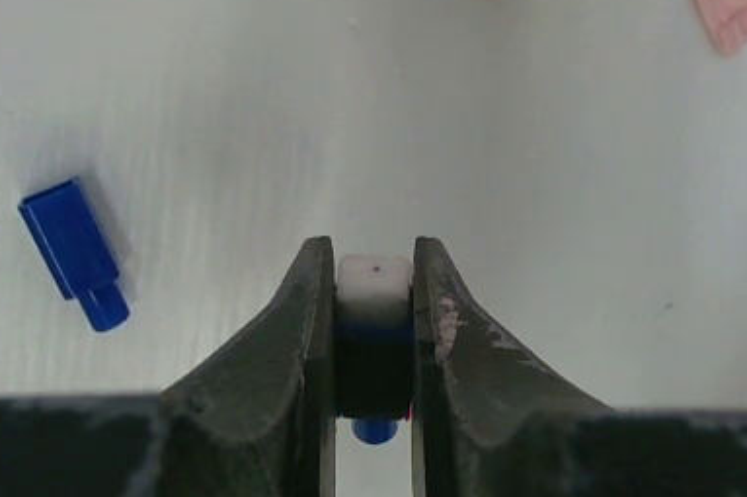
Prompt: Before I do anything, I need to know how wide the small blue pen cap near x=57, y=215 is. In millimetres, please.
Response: About 13 millimetres

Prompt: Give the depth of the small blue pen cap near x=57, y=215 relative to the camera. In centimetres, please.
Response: About 16.2 centimetres

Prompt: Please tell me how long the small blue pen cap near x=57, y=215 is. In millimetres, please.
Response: About 34 millimetres

